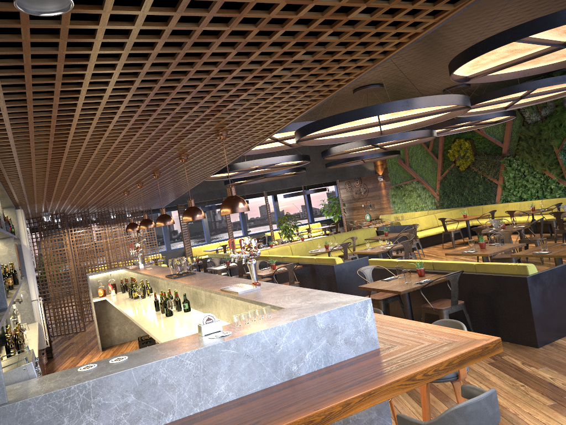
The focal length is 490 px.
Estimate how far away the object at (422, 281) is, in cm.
626.0
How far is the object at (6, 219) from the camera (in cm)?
559.0
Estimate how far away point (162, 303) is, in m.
6.16
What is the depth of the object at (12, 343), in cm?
526.8
